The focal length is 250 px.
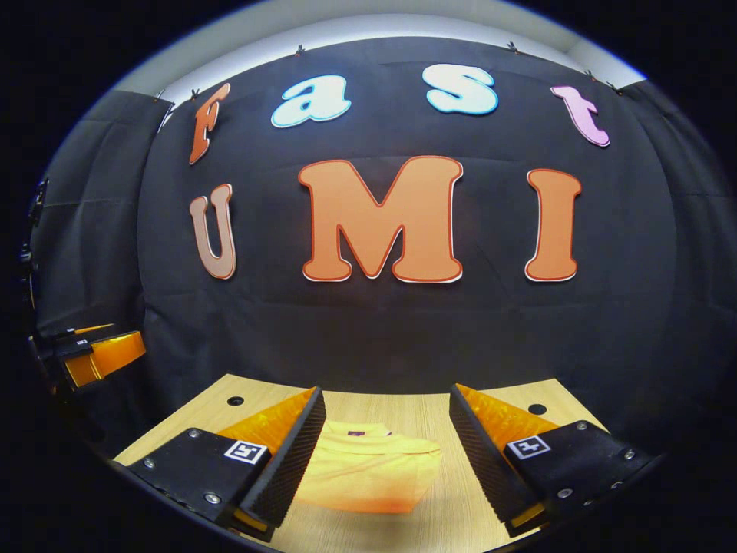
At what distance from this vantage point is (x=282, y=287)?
57.5cm

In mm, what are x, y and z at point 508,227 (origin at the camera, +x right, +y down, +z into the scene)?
(297, -120, 455)

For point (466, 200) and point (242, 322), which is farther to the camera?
point (242, 322)

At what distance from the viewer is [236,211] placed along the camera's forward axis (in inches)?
21.77

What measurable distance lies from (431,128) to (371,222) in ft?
0.928

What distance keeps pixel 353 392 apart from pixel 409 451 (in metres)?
0.276

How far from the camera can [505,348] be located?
514mm

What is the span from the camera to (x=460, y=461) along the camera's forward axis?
1.040 ft

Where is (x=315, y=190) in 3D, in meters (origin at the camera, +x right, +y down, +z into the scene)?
(-0.116, -0.214, 0.502)

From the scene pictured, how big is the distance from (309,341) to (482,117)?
75.7 cm

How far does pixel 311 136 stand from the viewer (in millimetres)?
485

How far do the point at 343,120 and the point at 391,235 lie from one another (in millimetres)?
340

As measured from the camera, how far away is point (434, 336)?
1.762 feet

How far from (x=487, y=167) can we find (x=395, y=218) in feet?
0.803

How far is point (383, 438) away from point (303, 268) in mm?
468

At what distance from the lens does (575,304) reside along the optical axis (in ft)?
1.489

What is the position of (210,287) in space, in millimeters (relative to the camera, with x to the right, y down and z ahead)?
(-455, 33, 605)

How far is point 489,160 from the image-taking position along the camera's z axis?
1.419ft

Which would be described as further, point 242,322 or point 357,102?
point 242,322

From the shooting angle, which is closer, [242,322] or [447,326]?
[447,326]

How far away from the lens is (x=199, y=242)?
57.2 cm
